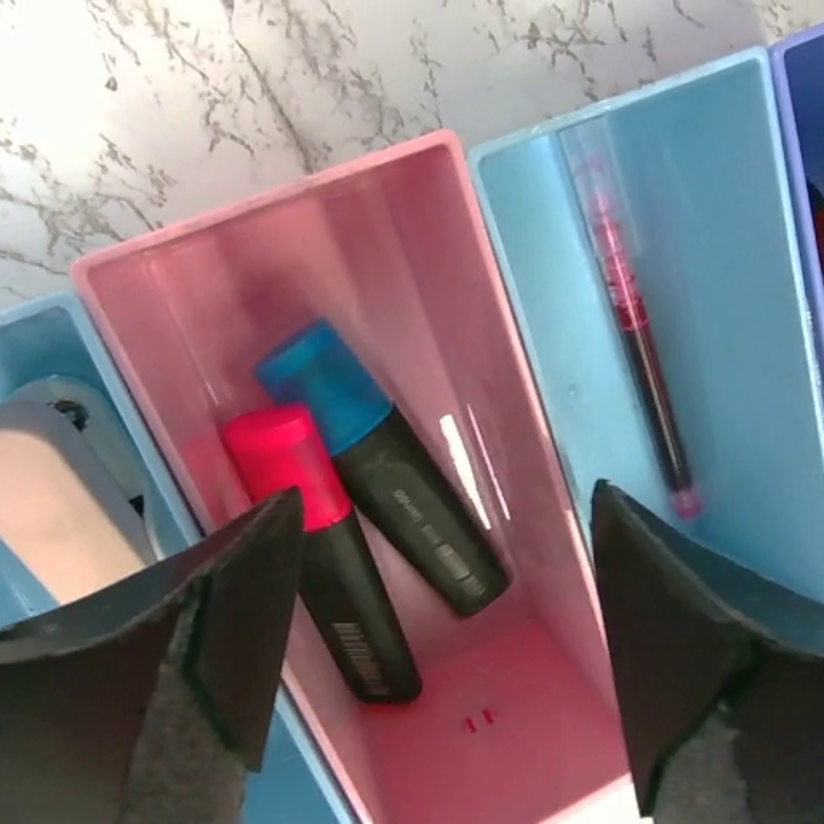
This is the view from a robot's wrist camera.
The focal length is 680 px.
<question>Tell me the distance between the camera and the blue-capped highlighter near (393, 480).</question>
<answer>196 mm</answer>
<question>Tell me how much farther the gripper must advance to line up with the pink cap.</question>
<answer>24 mm</answer>
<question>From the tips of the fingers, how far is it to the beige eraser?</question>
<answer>90 mm</answer>
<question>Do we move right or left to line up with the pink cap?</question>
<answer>left</answer>
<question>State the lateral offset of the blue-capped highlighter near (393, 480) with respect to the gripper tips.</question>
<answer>left by 15 mm</answer>
